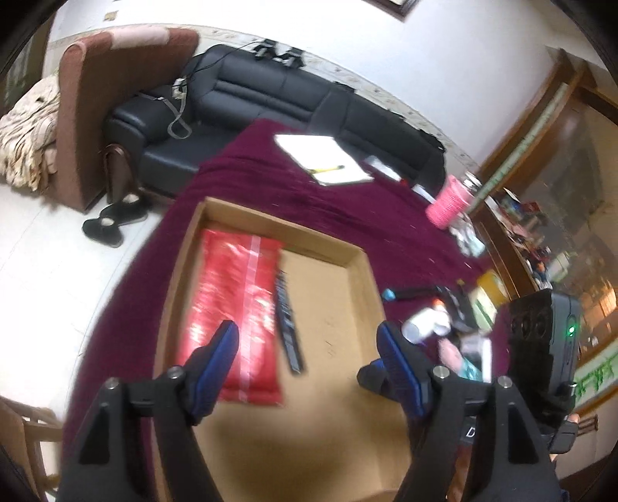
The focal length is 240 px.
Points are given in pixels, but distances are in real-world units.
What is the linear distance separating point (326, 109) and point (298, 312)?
4.332ft

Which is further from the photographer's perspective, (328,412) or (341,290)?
(341,290)

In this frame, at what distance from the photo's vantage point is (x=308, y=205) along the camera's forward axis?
37.5cm

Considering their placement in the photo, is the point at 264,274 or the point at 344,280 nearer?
the point at 264,274

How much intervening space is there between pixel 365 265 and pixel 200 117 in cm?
130.2

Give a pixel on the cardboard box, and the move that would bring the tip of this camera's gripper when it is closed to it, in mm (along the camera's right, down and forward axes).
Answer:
[359, 309], offset (63, 26, 154)

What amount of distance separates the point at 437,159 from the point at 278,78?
1183 mm

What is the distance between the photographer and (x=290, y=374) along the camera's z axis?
19.7 centimetres

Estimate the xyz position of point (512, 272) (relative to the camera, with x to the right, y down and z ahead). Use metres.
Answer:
(1.132, 0.067, 0.951)

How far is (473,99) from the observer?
116.0 cm

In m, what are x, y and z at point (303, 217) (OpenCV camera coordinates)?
(-0.007, -0.062, 0.350)

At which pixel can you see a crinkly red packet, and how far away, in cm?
(235, 309), 18.3 cm

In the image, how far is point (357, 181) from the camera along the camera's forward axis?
0.517 metres

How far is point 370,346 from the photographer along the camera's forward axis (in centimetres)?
25.0

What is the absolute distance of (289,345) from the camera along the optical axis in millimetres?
209

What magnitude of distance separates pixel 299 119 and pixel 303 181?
3.387 feet

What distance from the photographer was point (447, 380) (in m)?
0.064

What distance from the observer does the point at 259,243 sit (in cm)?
23.1
